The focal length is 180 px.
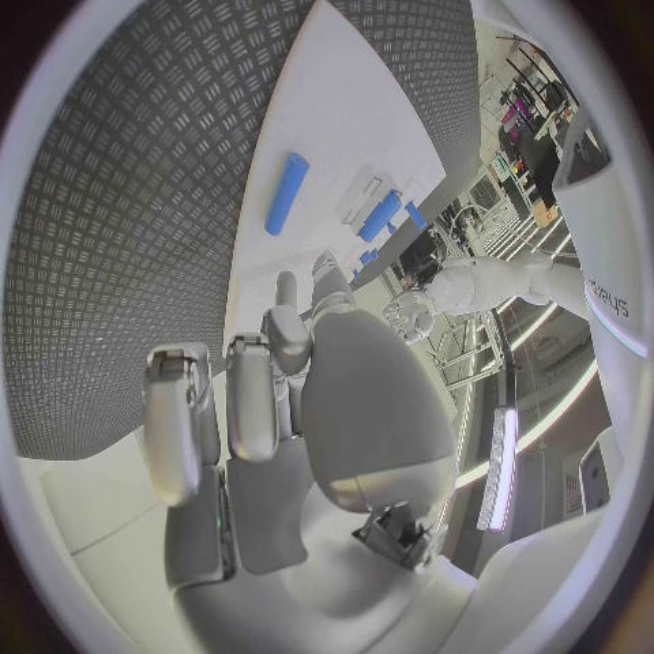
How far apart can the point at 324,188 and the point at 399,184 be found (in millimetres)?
133

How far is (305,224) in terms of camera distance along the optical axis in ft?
0.577

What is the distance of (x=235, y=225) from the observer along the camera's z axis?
0.131 meters

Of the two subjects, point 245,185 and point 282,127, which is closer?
point 282,127

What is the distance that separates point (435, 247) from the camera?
5.126ft

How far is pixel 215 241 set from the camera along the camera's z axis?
13.0 centimetres

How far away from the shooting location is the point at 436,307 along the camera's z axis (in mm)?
413

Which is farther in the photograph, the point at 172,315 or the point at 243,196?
the point at 172,315

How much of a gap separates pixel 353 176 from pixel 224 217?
0.391 feet

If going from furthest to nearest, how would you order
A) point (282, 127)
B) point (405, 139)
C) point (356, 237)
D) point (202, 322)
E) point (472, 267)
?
point (472, 267) > point (356, 237) > point (202, 322) > point (405, 139) > point (282, 127)

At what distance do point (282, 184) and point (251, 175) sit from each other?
0.074 ft

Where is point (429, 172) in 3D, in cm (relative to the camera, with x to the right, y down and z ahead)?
(18.0, -20.3, 22.9)

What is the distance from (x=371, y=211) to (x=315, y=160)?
0.103m

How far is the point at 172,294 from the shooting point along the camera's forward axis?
13.4cm

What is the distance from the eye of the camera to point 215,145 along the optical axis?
7.2 cm

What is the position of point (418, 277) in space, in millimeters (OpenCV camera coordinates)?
(1086, -436, 1830)

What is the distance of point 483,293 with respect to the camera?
36.5 centimetres

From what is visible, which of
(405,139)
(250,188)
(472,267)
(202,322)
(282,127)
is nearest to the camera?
(282,127)

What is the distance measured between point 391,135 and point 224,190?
0.149 meters

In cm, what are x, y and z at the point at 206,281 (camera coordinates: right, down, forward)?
(-11.1, -3.5, 15.7)

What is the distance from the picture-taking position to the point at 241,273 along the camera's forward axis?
178 mm

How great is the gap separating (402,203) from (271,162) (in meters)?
0.246

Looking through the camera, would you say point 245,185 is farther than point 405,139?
No
